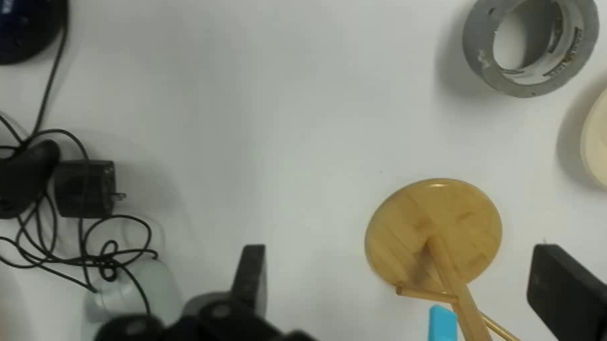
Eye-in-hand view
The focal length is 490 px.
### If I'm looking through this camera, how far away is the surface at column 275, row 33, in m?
0.508 m

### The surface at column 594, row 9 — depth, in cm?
44.4 cm

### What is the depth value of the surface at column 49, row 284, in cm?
64.1 cm

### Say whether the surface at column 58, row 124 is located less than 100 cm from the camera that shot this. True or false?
true

